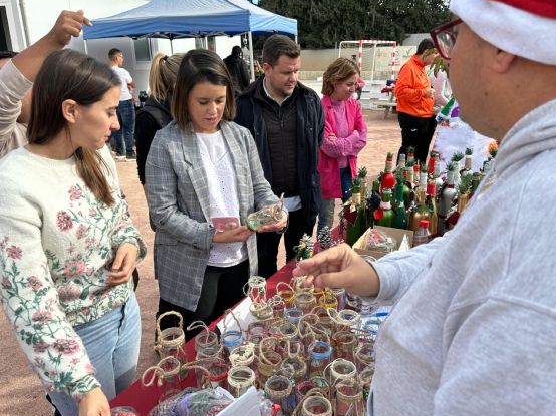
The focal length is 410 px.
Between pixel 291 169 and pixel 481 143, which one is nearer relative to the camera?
pixel 291 169

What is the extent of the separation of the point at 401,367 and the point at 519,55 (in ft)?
1.74

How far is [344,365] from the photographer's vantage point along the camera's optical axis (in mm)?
1333

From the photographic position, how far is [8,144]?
2.00 metres

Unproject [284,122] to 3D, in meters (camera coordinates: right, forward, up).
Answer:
(0.05, 3.29, 0.68)

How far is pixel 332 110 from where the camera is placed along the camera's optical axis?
424 cm

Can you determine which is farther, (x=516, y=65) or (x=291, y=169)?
(x=291, y=169)

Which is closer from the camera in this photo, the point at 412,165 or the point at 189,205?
the point at 189,205

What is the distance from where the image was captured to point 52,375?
4.07ft

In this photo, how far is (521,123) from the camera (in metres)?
0.58

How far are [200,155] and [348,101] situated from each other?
2526mm

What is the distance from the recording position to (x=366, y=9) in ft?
107

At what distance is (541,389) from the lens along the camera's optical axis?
0.49 m

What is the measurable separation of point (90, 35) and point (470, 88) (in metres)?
10.1

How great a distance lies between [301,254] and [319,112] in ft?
5.51

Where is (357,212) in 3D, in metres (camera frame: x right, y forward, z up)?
(0.50, 2.62, -0.02)

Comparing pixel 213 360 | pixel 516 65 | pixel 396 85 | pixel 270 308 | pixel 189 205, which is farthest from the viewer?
pixel 396 85

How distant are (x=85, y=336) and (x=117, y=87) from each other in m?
0.97

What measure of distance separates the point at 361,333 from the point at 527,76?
113 cm

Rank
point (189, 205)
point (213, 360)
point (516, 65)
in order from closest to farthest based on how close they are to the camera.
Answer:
point (516, 65) < point (213, 360) < point (189, 205)

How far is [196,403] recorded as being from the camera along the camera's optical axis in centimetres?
115

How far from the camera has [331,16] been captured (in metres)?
32.3

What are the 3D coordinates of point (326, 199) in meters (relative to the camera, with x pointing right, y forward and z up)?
(0.52, 4.41, 0.09)
